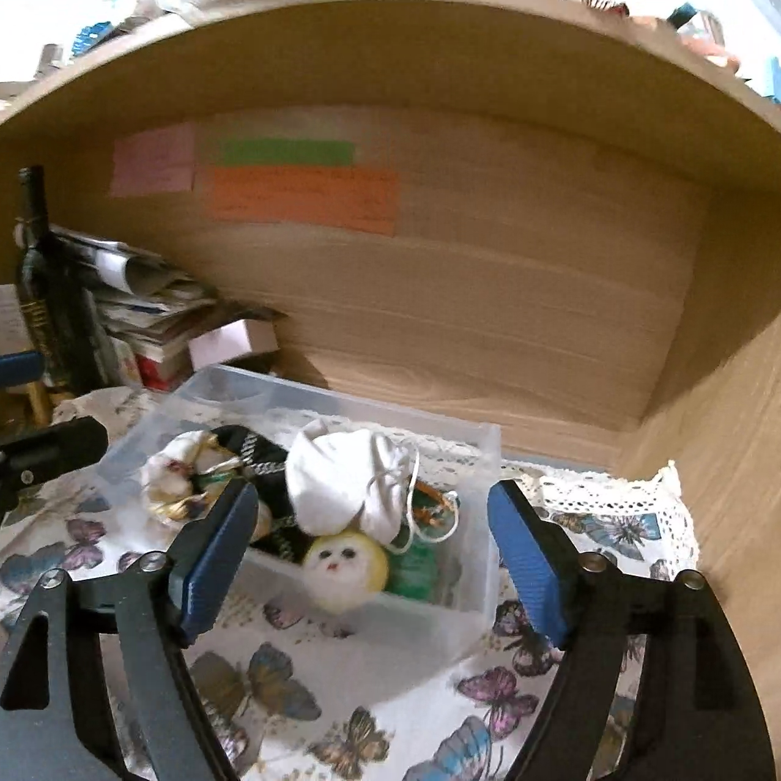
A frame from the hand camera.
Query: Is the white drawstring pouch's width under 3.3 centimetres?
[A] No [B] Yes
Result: [A]
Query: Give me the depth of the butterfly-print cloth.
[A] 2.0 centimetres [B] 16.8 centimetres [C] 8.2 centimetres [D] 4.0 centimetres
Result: [B]
